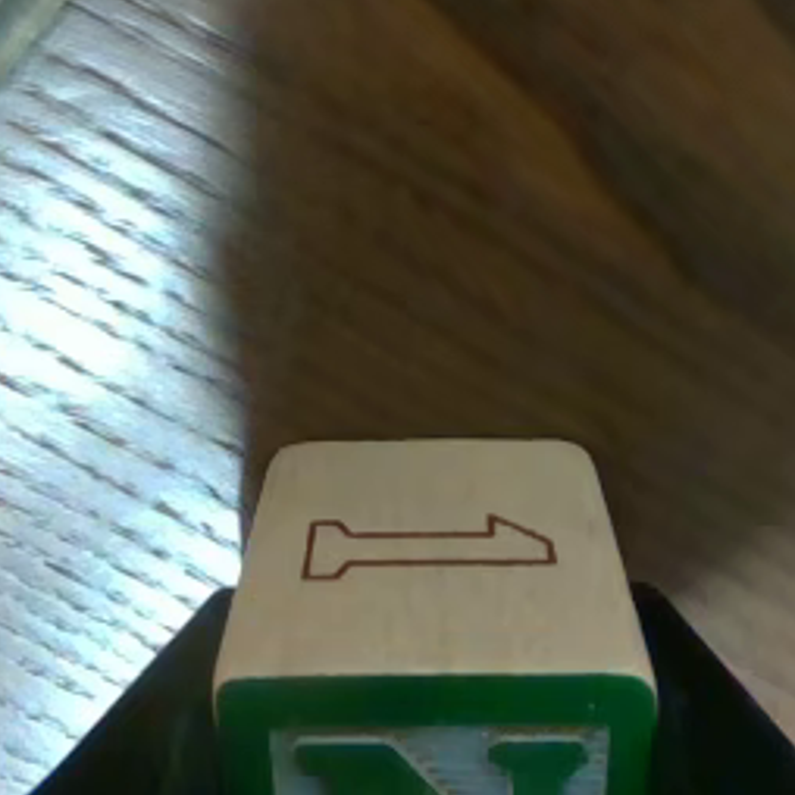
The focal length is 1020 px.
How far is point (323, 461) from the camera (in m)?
0.091
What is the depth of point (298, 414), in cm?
9.3
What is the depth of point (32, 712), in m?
0.107
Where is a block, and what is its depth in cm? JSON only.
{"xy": [430, 680], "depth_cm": 6.7}
